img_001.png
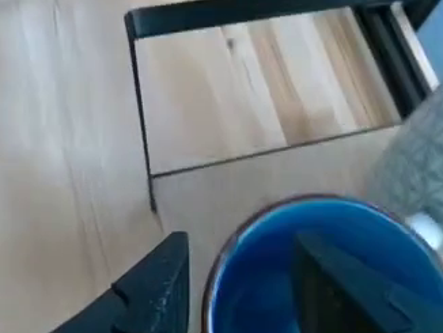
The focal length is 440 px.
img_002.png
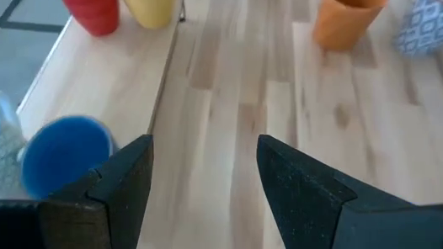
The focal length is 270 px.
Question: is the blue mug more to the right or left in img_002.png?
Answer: left

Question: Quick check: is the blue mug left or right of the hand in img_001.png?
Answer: right

